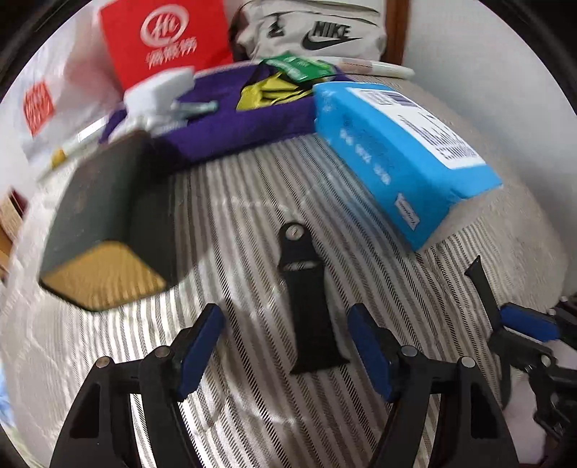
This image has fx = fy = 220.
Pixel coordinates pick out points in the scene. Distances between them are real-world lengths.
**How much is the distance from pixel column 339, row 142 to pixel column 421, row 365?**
172 mm

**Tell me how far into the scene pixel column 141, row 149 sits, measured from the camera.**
118 mm

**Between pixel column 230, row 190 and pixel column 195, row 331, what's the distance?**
115 mm

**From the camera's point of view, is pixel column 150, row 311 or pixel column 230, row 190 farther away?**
Pixel column 230, row 190

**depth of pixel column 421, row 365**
61 mm

